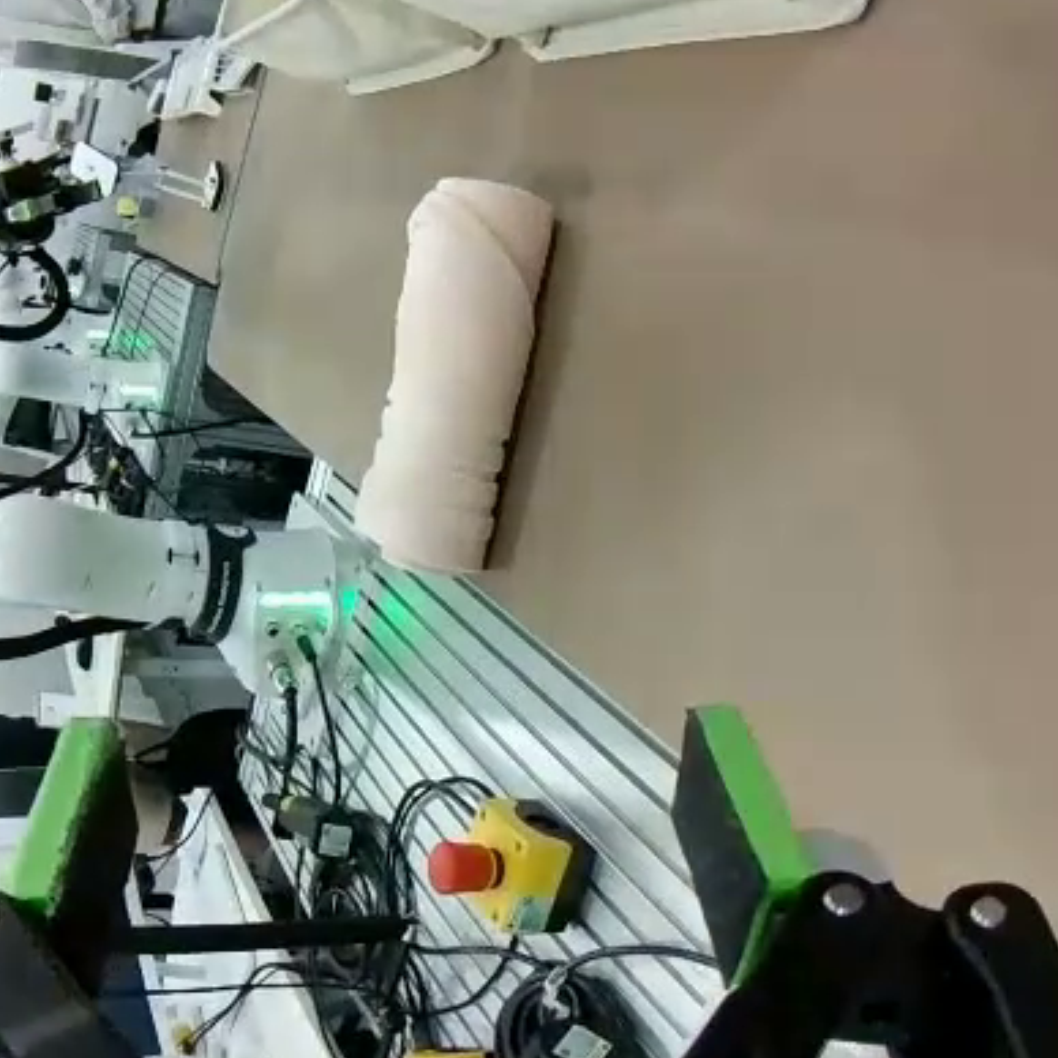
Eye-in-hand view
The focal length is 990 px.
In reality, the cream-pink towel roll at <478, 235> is 2.8 inches wide.
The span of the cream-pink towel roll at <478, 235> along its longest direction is 8.3 inches.
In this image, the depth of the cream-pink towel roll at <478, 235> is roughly 20.2 inches.
